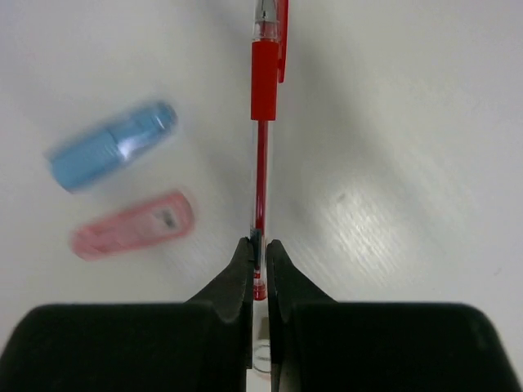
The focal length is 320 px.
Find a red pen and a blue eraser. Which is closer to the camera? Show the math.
Red pen: at (271, 15), depth ≈ 11.1 cm
Blue eraser: at (109, 146), depth ≈ 19.0 cm
Compare the depths: 11.1 < 19.0
Answer: red pen
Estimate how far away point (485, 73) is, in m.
0.174
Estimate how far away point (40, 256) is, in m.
0.225
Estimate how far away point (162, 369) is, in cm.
3.3
